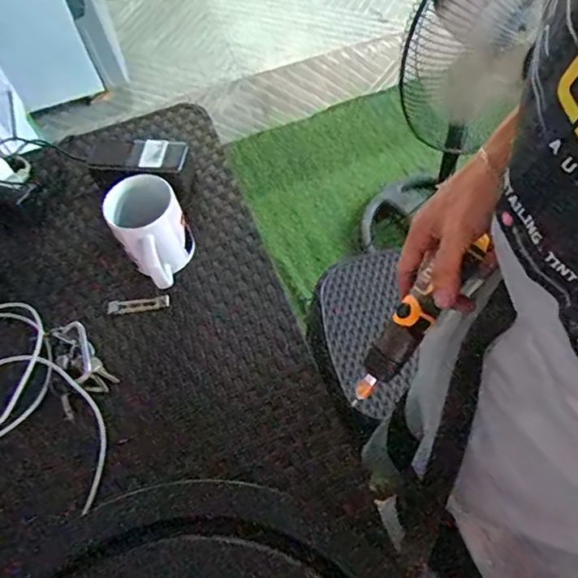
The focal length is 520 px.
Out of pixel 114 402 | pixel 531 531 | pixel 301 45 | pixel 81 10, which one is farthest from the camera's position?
pixel 301 45

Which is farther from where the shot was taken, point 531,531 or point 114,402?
point 114,402

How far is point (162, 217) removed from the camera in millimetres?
567

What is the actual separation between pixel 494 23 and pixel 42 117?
111.6 centimetres

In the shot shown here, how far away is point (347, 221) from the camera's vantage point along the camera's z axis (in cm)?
151.7

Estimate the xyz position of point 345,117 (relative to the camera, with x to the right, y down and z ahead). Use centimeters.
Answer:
(18.7, -56.8, 171.9)

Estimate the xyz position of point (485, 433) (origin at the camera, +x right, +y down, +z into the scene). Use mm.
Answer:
(149, 109, 392)

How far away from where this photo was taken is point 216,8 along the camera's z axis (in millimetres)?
1717

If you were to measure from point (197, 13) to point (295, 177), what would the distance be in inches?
25.29

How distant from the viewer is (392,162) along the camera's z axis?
5.259 feet

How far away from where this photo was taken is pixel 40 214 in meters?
0.69

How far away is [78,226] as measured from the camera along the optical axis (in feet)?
2.25

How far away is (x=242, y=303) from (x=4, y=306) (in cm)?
28.9

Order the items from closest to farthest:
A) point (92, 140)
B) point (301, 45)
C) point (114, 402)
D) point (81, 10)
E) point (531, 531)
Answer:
point (531, 531)
point (114, 402)
point (92, 140)
point (81, 10)
point (301, 45)

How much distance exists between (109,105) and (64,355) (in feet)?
3.56

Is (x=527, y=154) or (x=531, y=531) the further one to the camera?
(x=531, y=531)

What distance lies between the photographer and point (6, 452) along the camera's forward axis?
0.53 meters

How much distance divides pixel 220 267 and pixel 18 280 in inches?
9.82

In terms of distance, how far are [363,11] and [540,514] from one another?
5.703ft

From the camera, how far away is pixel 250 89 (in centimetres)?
158.2

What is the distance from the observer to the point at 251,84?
1.58 m

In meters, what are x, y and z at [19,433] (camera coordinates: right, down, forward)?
(-0.284, 0.152, 0.547)

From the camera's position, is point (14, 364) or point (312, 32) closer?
point (14, 364)
